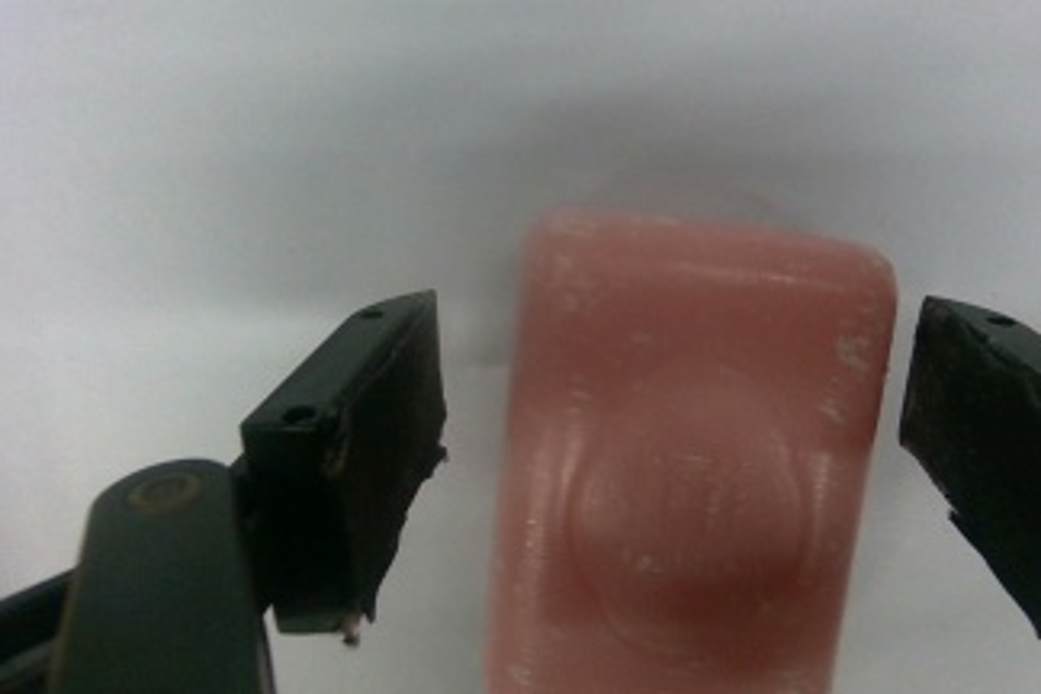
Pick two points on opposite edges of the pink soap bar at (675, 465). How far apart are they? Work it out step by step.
Physical size ≈ 5.0 cm
Edge pixels: (508, 447), (862, 485)
Apparent size = √((862 − 508)² + (485 − 447)²) = 356 px
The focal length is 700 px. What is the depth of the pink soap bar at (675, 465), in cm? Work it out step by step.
Distance from the camera = focal length × physical size / apparent size = 700 × 5.0 / 356 = 9.8 cm
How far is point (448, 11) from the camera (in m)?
0.11
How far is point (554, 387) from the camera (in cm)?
9.4
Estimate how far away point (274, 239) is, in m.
0.12
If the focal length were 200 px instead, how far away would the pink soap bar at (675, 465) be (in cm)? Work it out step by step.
Distance from the camera = focal length × physical size / apparent size = 200 × 5.0 / 356 = 2.8 cm
